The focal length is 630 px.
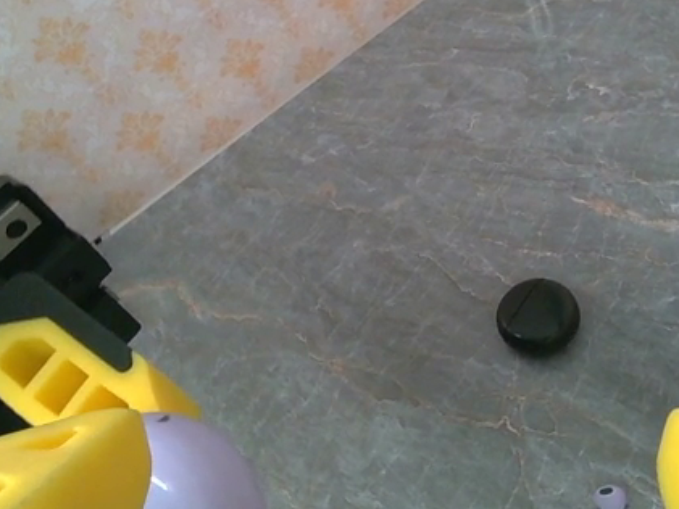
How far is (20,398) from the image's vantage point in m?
0.16

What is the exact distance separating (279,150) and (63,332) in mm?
488

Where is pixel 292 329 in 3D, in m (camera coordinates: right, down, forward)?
(-0.033, 0.054, 0.475)

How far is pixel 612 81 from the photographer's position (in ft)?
1.58

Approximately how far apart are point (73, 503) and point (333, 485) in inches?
12.65

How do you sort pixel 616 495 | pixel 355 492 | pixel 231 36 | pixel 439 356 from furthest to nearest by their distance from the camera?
pixel 231 36, pixel 439 356, pixel 355 492, pixel 616 495

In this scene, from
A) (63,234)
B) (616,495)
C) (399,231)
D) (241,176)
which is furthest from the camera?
(241,176)

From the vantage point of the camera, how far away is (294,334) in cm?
47.1

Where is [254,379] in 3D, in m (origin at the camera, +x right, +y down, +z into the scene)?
(-0.059, 0.087, 0.462)

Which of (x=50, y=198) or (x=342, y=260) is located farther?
(x=50, y=198)

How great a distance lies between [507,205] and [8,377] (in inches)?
14.28

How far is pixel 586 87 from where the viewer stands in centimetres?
49.2

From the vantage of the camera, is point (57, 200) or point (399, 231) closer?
point (399, 231)

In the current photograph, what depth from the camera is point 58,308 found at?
0.17m

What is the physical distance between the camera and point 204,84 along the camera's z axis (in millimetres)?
726

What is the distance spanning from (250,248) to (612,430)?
333 millimetres

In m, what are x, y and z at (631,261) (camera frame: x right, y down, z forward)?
(0.182, 0.005, 0.378)

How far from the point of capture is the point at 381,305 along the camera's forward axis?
45.0 centimetres

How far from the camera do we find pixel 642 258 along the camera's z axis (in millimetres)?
376

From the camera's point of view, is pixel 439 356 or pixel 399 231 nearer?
pixel 439 356

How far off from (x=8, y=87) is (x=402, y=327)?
0.47 meters

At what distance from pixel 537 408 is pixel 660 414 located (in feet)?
0.21

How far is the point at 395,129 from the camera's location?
0.57 m
